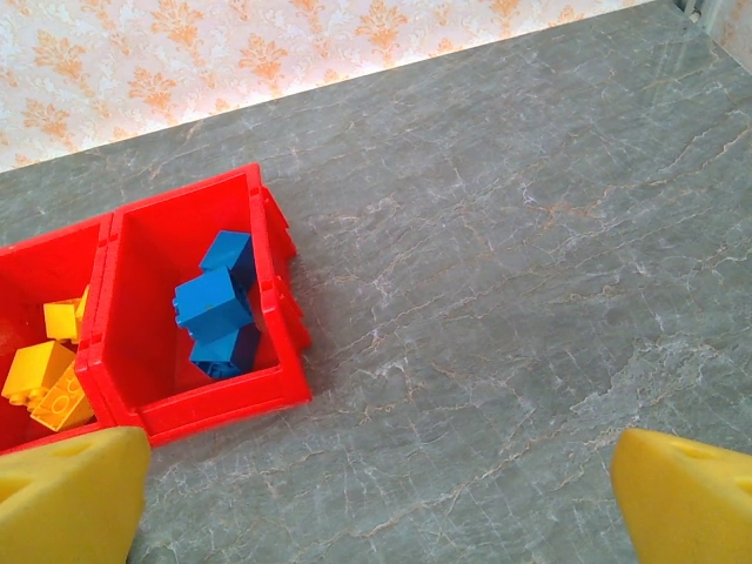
Prompt: Which side should I shove the small blue brick at (x=213, y=308) from, left or right, so it slides out of the frame across the closer side edge?
Response: right

Prompt: Would it be wrong to say the gripper is to the right of the blue lego at (x=228, y=357) in the wrist camera image?
Response: no

Prompt: Between the blue lego at (x=228, y=357) and the image centre, which has the larger pixel x-coordinate, the object or the centre?
Response: the centre

